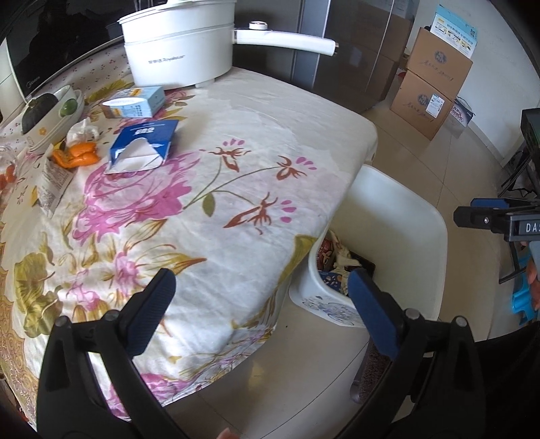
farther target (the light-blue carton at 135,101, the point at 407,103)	the point at 407,103
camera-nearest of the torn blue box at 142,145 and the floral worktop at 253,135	the torn blue box
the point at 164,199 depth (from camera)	0.192 m
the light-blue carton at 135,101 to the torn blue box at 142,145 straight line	0.115 m
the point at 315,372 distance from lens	0.353 m
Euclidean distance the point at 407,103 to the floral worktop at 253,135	1.142 m
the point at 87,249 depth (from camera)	0.160 m
